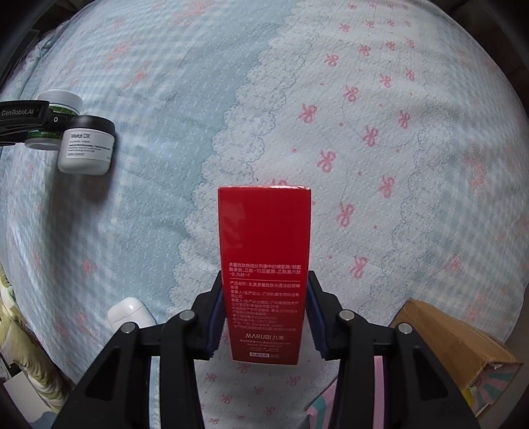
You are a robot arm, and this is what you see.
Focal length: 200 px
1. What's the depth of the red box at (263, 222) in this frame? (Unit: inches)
Approx. 3.3 inches.
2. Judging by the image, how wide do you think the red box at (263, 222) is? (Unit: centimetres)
Approx. 3.9 centimetres.
